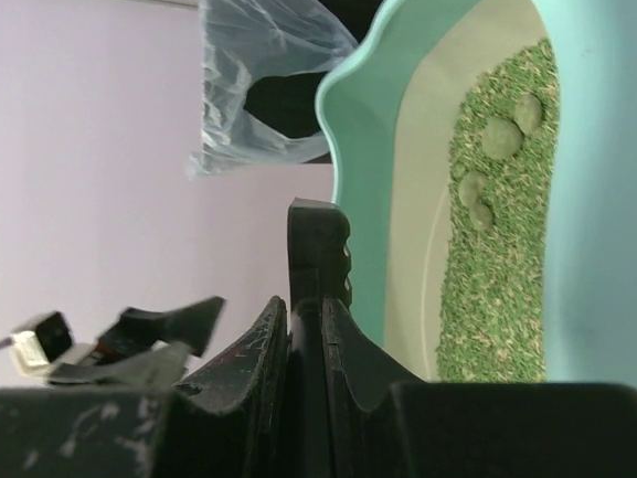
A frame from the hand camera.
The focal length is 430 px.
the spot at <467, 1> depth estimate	11.1 inches.
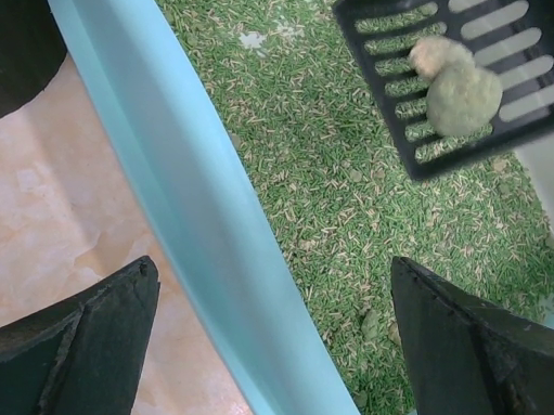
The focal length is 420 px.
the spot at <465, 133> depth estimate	7.6 inches.
